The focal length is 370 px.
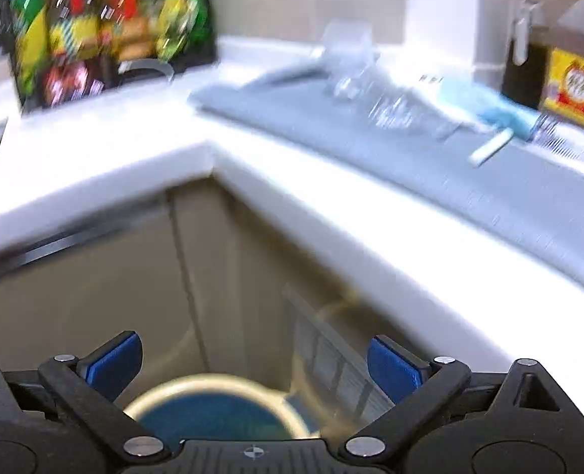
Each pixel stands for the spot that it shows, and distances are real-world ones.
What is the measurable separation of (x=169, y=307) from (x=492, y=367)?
385 mm

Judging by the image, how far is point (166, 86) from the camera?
1.940 feet

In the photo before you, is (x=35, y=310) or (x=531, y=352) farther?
(x=35, y=310)

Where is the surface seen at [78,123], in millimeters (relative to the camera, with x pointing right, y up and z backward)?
(-300, 165, -456)

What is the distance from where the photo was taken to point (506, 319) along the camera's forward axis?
171 mm

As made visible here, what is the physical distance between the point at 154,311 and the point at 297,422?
9.16 inches

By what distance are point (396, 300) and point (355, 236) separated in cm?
4.7

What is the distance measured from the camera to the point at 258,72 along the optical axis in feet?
2.072

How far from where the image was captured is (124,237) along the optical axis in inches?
14.38

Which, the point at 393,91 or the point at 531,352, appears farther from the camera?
the point at 393,91

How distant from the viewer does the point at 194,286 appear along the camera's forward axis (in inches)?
18.05

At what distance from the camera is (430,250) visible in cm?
21.7

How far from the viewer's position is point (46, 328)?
1.147ft

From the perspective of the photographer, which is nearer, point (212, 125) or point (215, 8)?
point (212, 125)

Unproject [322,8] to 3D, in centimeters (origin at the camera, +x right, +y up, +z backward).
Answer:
(5.3, 34.3, -49.2)

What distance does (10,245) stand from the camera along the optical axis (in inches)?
11.00

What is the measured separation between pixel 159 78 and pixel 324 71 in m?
0.336
